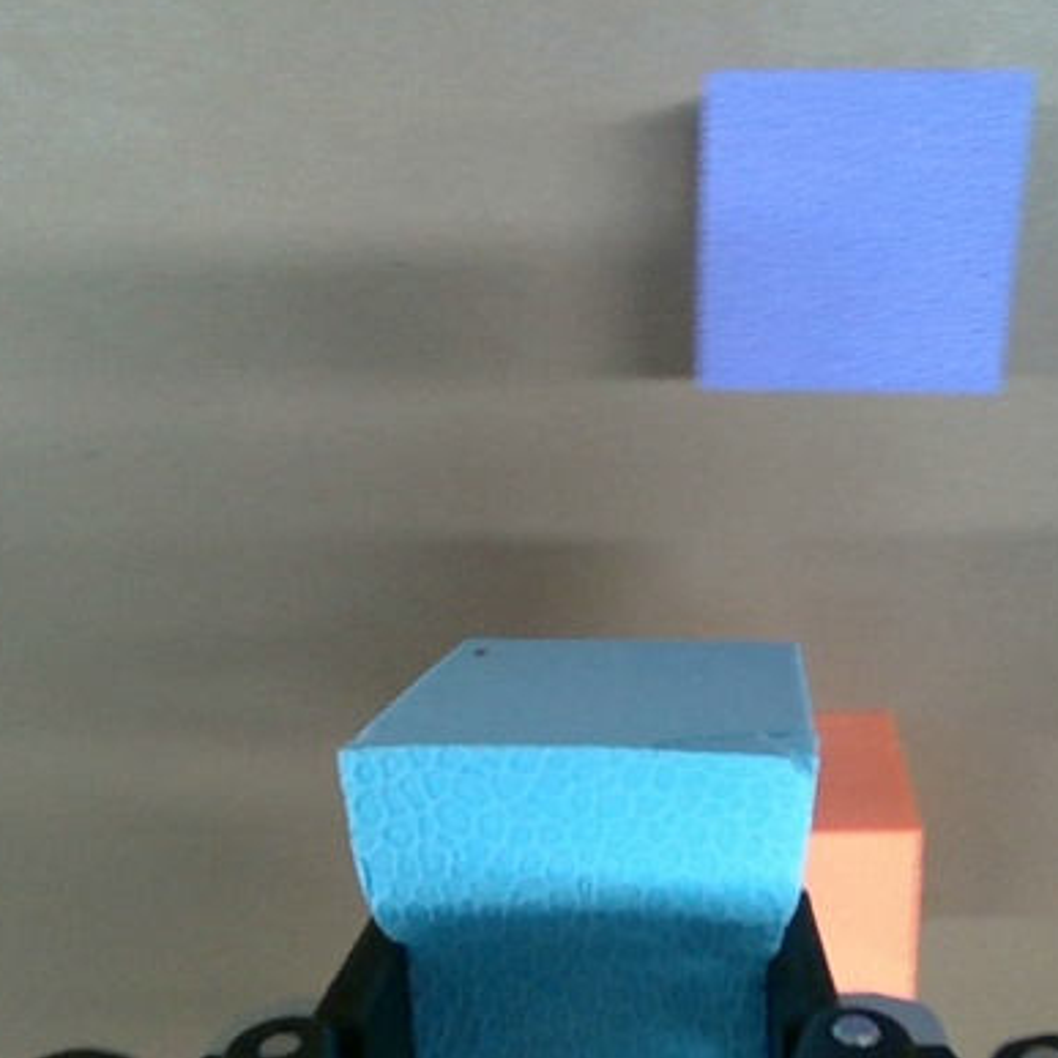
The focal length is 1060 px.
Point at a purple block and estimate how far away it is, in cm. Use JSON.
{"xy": [862, 192], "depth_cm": 19.6}
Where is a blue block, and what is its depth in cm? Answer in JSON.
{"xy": [583, 813], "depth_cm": 13.1}
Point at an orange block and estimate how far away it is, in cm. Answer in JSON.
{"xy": [867, 840], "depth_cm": 25.1}
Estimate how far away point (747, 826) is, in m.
0.130
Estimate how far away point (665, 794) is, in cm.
12.9
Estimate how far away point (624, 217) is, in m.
0.259
